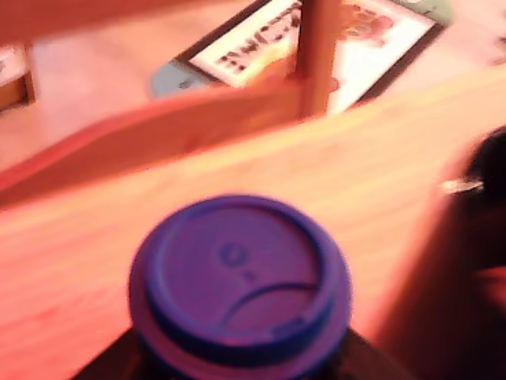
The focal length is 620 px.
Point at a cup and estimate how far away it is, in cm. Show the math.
Pixel: (241, 293)
Endpoints: (159, 361), (333, 242)
Size in pixels = sqrt((333 - 159)**2 + (361 - 242)**2) = 211 px
Actual size ~ 3.3 cm
Distance from the camera = focal length * actual size / size in pixels = 620 * 3.3 / 211 = 9.7 cm
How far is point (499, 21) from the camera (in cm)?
175.8
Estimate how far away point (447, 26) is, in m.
1.710
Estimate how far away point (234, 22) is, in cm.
162.1
